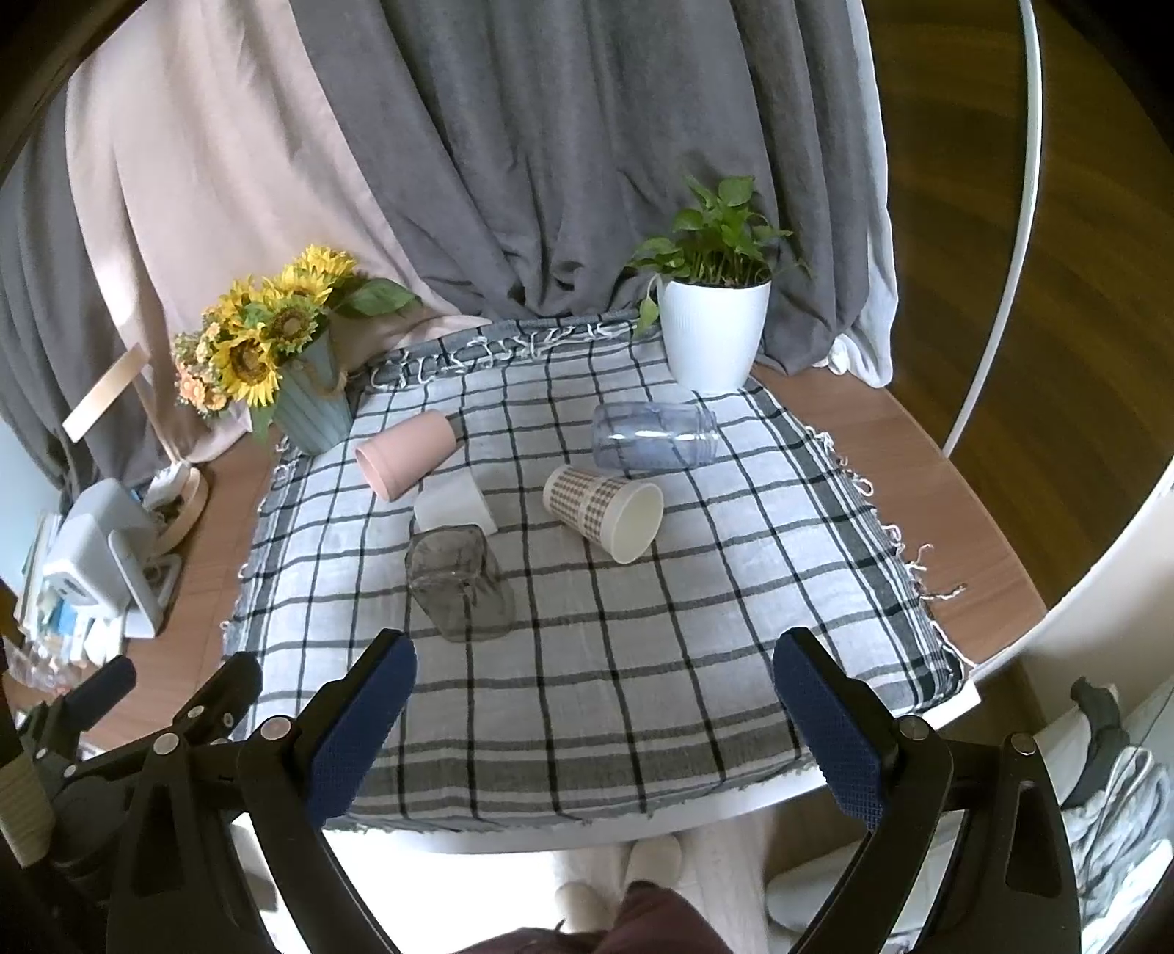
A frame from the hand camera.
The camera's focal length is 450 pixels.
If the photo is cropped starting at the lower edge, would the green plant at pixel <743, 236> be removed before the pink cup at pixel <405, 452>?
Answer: no
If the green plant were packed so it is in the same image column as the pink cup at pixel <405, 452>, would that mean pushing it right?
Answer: no
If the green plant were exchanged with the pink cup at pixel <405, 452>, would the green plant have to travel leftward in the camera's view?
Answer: yes
